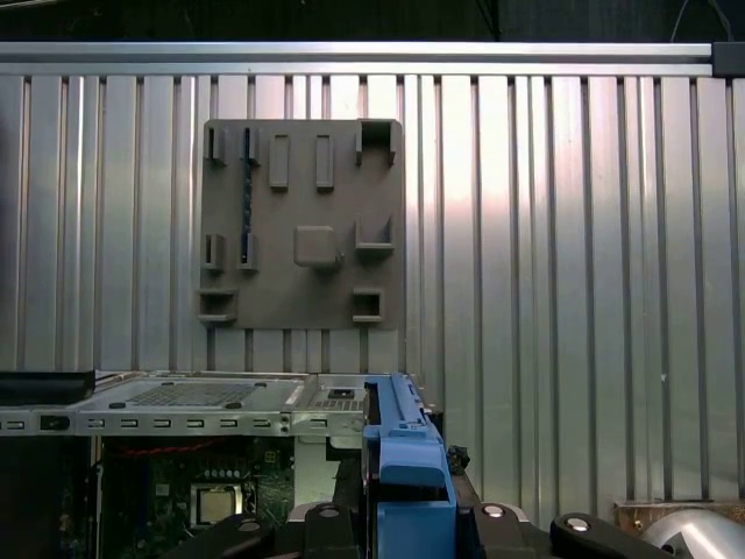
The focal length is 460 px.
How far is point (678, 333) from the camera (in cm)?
47.8
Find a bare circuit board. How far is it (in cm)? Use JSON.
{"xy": [169, 488], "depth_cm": 45.2}
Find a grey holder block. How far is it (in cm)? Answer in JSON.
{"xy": [317, 247], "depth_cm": 33.5}
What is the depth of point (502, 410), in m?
0.475
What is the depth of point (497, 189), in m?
0.485
